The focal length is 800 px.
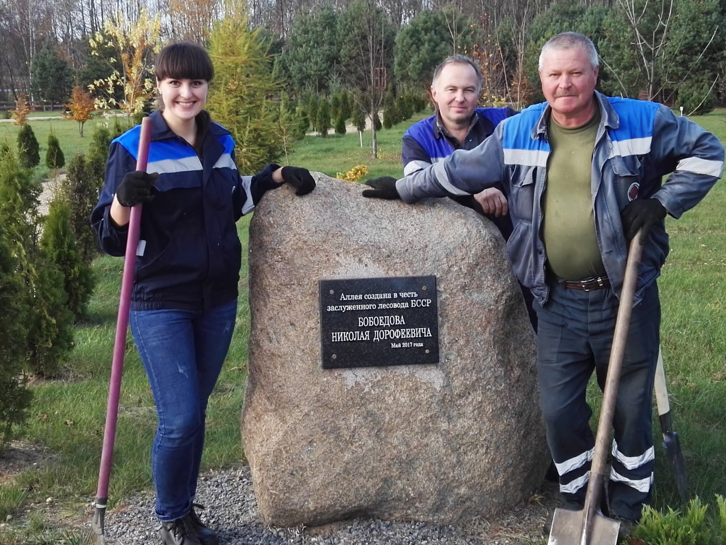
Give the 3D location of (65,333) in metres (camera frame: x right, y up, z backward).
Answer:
(-2.21, -0.46, -5.97)

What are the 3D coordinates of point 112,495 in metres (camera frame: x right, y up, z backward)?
(-1.30, -1.16, -4.15)

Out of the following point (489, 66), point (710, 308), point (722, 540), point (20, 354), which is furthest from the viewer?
point (489, 66)

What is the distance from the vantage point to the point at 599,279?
3142 millimetres

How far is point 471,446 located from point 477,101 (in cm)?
165

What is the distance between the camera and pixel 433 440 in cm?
363

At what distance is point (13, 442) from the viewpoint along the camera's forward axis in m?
4.92

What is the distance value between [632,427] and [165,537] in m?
2.04

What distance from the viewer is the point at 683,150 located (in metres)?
3.07

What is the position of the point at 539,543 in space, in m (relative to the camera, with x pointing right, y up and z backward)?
(0.77, -1.18, -3.43)

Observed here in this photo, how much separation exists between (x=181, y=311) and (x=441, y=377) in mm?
1203

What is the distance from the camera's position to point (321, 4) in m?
46.5

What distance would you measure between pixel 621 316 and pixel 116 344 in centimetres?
200

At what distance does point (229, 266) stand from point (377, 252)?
695 millimetres

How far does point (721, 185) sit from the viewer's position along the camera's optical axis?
13.3 meters

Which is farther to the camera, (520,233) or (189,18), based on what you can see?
(189,18)

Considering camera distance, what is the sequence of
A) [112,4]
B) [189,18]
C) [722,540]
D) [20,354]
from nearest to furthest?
[722,540], [20,354], [189,18], [112,4]

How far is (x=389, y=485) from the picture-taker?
3.65 metres

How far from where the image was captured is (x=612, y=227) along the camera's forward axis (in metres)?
3.01

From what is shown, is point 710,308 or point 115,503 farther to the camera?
point 710,308

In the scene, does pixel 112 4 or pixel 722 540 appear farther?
pixel 112 4

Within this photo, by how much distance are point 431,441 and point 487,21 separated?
29.8m

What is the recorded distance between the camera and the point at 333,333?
11.8 ft
